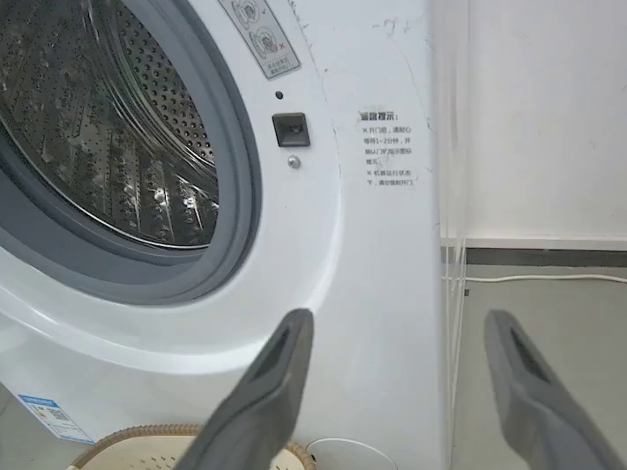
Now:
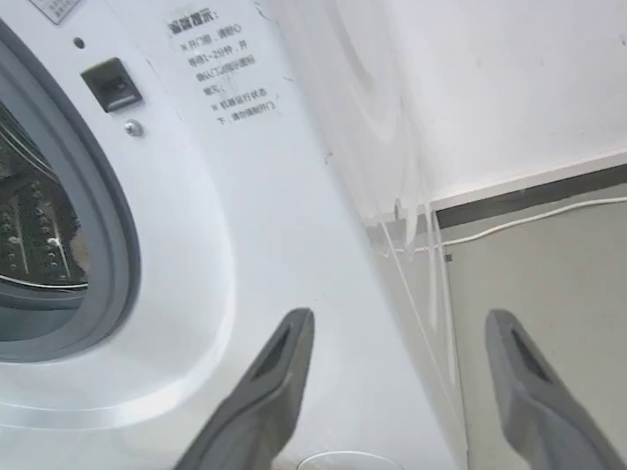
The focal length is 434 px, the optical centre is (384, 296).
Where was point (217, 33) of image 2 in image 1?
[392, 128]
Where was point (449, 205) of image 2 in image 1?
[479, 245]
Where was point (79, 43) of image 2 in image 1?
[279, 95]
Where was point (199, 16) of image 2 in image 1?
[385, 115]
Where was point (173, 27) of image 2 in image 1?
[363, 116]
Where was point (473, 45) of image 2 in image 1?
[540, 117]
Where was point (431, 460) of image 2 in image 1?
[422, 465]
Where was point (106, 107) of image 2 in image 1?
[280, 142]
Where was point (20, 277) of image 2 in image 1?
[114, 223]
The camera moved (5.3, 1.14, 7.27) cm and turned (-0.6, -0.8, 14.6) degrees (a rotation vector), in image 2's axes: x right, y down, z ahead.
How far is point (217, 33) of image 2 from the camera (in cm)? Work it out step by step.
Same point in image 1: (392, 128)
Lens distortion: small
Corrected for the turn = (392, 128) rotated by (0.6, 0.8, -14.6) degrees = (355, 126)
Parallax in x = 355 - 217 = 138 px
Pixels from centre = 355 - 384 = -29 px
Depth = (focal length * move right - pixels from centre * move ahead) / parallax = (434 * 5.3 - (-29) * 7.27) / 138 = (2300.2 - (-210.83)) / 138 = 2511.03 / 138 = 18.2 cm
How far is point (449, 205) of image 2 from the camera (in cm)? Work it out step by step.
Same point in image 1: (479, 245)
Lens distortion: small
Corrected for the turn = (479, 245) rotated by (0.6, 0.8, -14.6) degrees = (469, 217)
Parallax in x = 469 - 449 = 20 px
Pixels from centre = 469 - 384 = 85 px
Depth = (focal length * move right - pixels from centre * move ahead) / parallax = (434 * 5.3 - 85 * 7.27) / 20 = (2300.2 - 617.95) / 20 = 1682.25 / 20 = 84.1 cm
